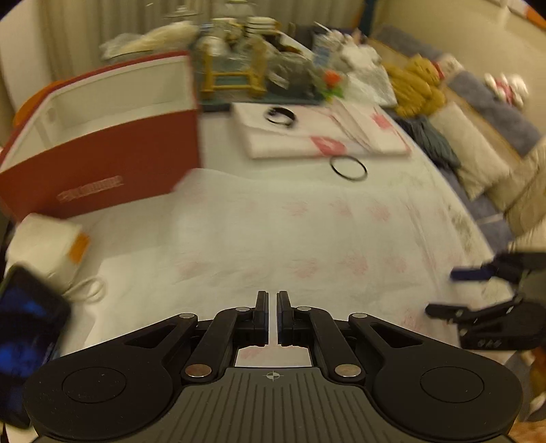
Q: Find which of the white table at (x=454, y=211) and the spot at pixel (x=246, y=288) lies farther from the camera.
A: The white table at (x=454, y=211).
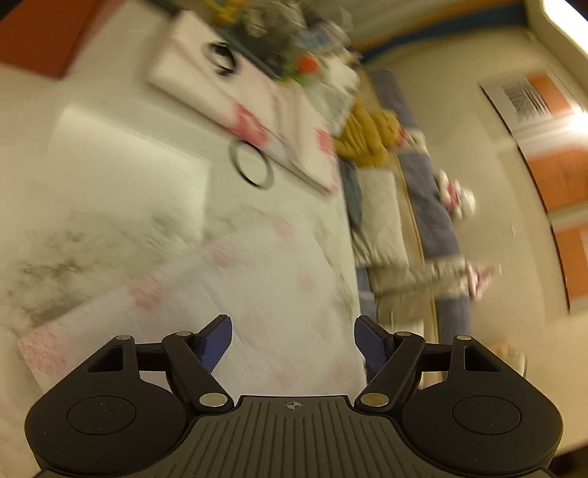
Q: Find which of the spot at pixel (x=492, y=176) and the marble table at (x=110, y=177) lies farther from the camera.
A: The spot at pixel (x=492, y=176).
